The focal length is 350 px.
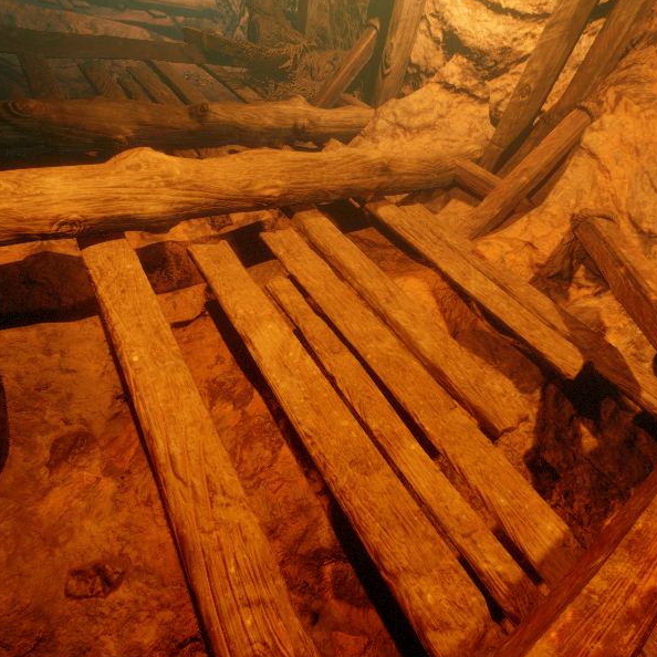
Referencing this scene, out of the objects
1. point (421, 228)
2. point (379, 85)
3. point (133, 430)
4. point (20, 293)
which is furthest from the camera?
point (379, 85)

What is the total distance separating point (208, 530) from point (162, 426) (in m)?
0.42

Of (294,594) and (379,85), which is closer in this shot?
(294,594)

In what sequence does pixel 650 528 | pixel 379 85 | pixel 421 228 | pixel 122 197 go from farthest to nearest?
pixel 379 85 > pixel 421 228 > pixel 122 197 > pixel 650 528

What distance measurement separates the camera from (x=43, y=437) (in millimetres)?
1996

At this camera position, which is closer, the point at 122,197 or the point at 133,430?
the point at 122,197

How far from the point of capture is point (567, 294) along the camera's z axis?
269 cm

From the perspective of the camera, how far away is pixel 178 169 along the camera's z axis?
6.72 ft

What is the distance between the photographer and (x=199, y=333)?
2.51 meters

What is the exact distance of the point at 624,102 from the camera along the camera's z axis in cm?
258

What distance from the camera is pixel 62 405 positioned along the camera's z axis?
208 centimetres

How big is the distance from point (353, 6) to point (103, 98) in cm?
375

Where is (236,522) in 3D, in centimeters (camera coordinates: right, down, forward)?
(-31, 64, 116)

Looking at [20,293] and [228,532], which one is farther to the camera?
[20,293]

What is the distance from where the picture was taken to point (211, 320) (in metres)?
2.59

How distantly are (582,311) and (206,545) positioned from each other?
268 centimetres

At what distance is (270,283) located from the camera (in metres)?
2.06

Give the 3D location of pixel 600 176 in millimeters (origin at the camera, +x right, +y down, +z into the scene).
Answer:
(2007, -1125, 2650)

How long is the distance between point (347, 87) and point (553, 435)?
15.1 ft

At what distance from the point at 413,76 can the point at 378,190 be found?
7.06 ft

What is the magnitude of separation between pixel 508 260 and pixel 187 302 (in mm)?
2401

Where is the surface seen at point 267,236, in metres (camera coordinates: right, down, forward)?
(-0.42, -0.62, 2.38)

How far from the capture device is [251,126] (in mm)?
3122
